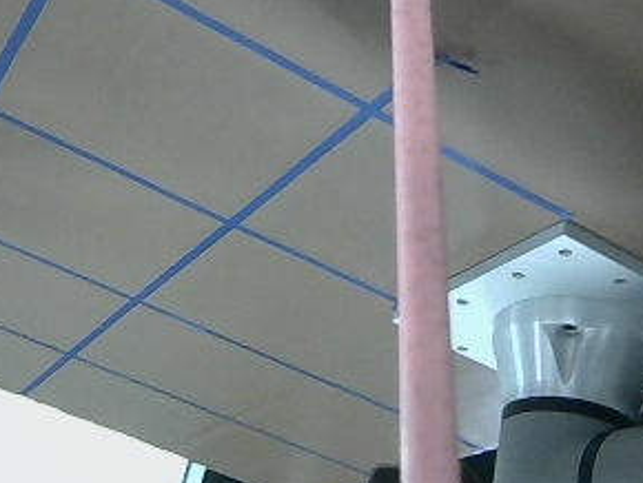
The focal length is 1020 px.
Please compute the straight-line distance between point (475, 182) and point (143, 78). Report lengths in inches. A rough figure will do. About 11 in.
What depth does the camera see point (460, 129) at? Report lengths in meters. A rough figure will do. About 0.74 m.
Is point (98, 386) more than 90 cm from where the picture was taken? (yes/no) Yes.
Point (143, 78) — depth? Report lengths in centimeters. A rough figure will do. About 77 cm.
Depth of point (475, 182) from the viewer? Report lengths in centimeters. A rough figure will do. About 80 cm.
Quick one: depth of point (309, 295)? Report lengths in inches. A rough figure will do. About 41 in.
